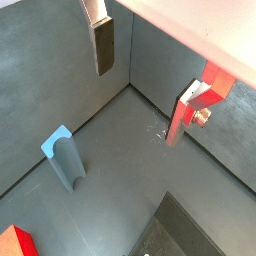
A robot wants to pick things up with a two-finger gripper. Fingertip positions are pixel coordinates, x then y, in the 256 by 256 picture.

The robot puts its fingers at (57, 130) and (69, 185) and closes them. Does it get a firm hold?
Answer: Yes

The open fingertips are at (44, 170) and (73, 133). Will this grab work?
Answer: Yes

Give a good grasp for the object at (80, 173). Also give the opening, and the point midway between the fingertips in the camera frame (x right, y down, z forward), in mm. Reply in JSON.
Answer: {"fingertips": [[41, 174], [82, 137]], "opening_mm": 73, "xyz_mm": [-96, 30, 243]}

